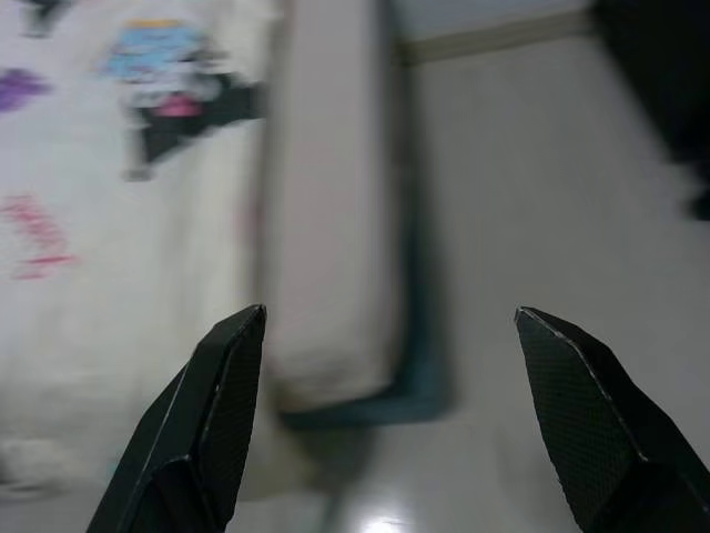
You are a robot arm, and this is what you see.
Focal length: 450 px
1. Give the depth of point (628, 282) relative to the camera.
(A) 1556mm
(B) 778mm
(B) 778mm
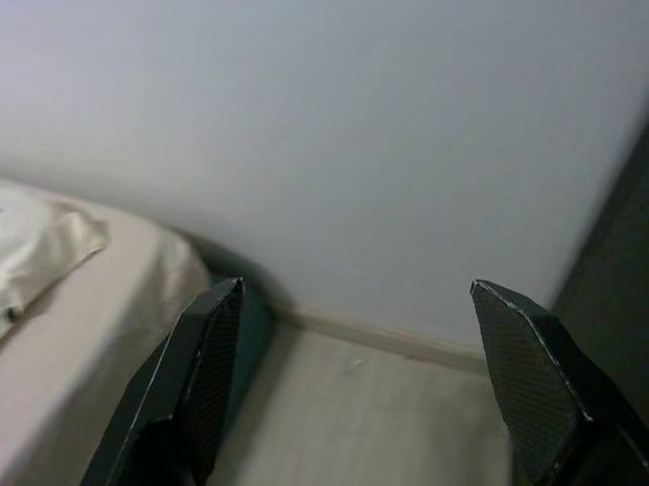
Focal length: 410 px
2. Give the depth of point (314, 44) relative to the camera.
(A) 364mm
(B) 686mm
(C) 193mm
(A) 364mm
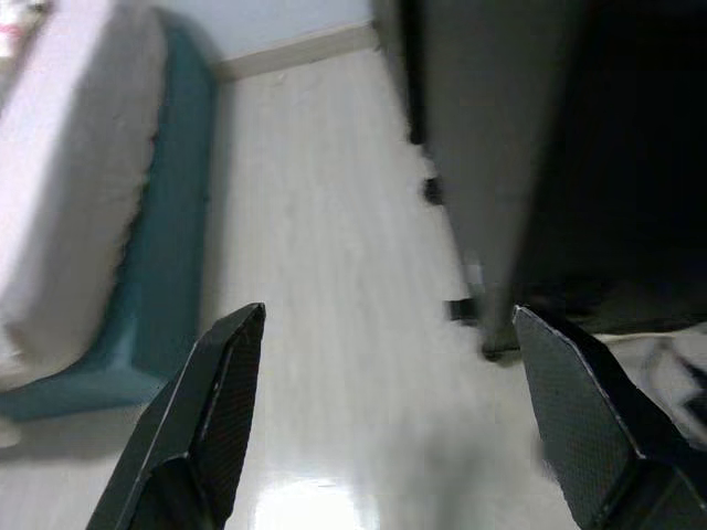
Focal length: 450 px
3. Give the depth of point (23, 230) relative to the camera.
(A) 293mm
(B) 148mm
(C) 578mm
(C) 578mm
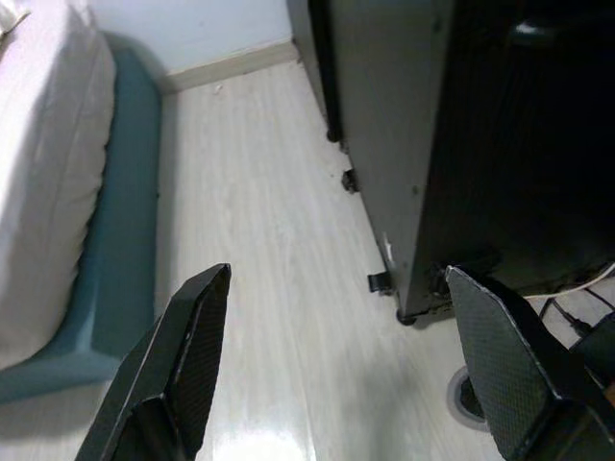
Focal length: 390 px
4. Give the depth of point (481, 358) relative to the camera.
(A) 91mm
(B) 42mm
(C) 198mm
(A) 91mm
